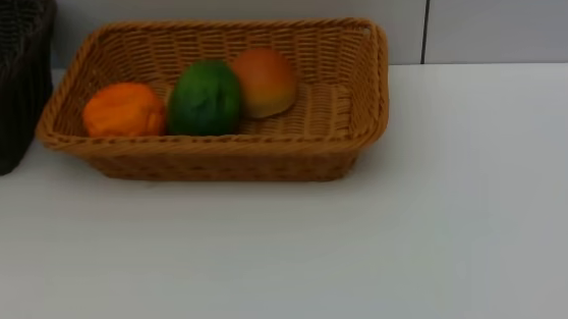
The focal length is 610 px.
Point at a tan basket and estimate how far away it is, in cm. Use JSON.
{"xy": [315, 142], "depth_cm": 47.9}
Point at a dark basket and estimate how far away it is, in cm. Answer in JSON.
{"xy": [15, 19], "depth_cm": 61.3}
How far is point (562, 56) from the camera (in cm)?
63.3
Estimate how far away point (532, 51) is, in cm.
63.2
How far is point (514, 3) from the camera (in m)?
0.596
